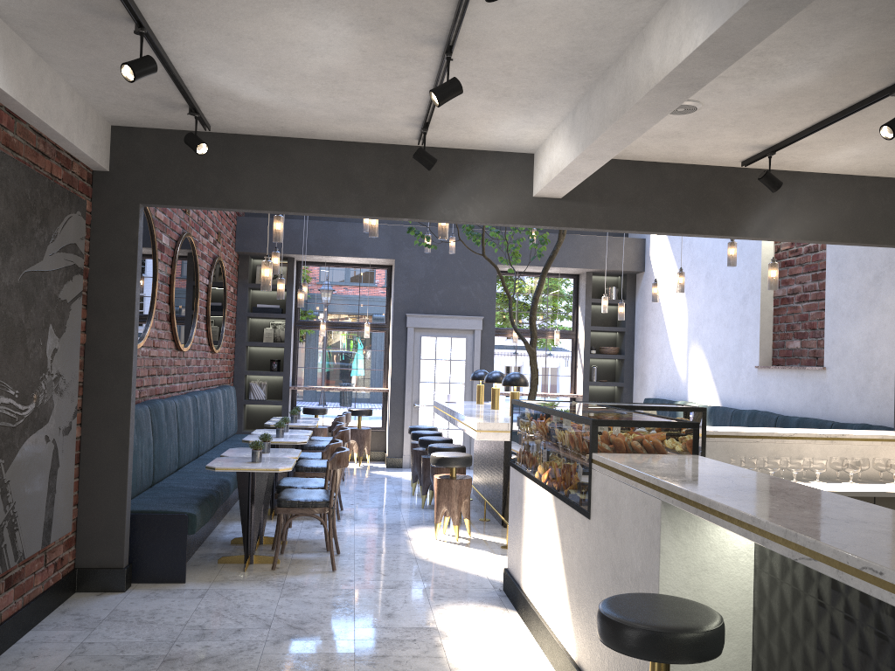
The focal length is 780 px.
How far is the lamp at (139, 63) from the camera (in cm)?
341.7
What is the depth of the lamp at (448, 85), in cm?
358.4
